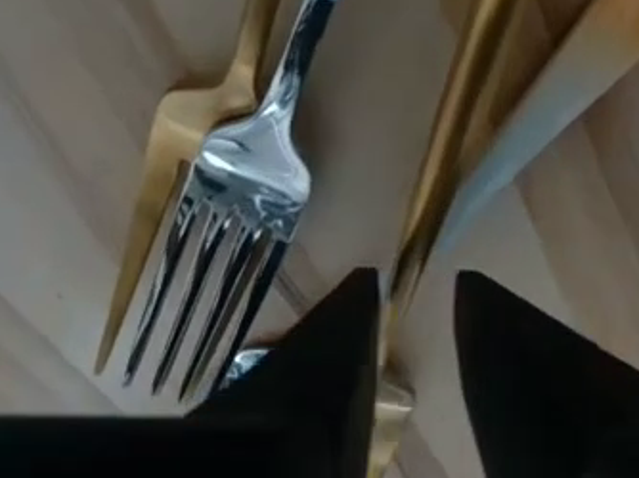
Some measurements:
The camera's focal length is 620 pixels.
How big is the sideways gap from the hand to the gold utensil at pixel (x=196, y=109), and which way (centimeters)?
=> It's 3.9 cm left.
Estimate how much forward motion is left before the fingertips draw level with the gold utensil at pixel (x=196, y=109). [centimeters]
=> Roughly 0.6 cm ahead of the tips.
